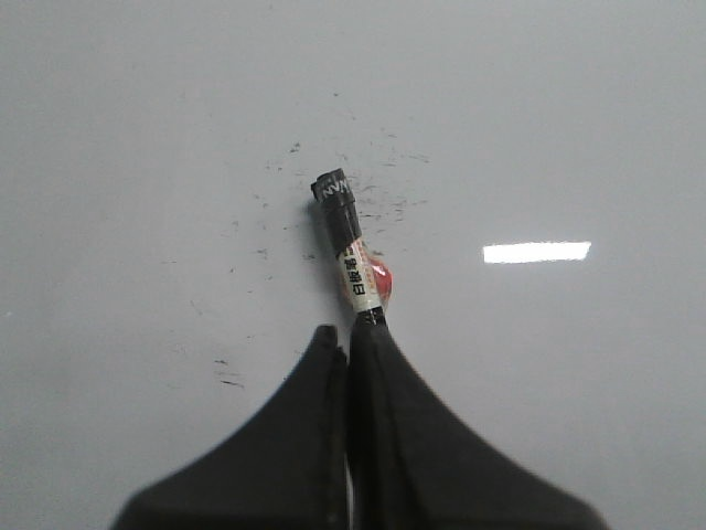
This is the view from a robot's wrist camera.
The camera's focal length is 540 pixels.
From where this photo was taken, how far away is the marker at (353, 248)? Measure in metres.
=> approximately 0.296 metres
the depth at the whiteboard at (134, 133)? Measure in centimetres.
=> approximately 33.3 centimetres
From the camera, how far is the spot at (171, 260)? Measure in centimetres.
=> approximately 32.4 centimetres
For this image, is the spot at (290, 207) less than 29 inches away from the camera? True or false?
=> true
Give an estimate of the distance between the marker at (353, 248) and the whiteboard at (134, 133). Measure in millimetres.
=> approximately 156 millimetres
